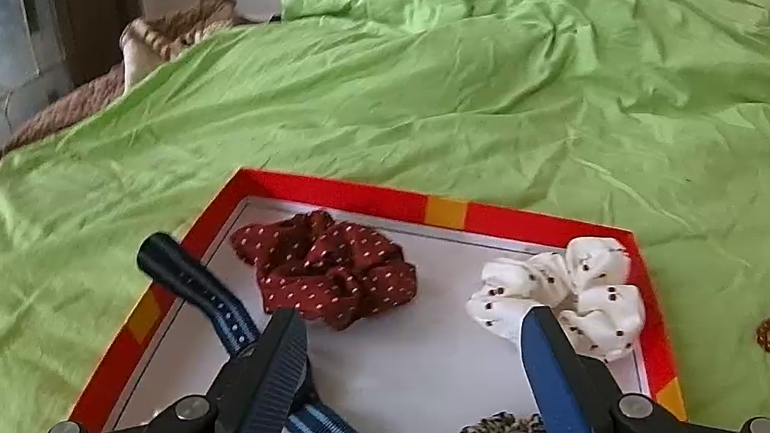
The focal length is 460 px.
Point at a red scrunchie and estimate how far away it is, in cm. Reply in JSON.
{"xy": [316, 265], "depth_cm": 23.1}
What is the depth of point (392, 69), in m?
0.44
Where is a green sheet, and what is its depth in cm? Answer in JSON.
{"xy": [487, 62], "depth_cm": 46.1}
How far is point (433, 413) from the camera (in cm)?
19.7
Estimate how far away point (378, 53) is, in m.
0.45
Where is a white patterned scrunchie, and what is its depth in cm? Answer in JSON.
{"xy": [584, 286], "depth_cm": 22.7}
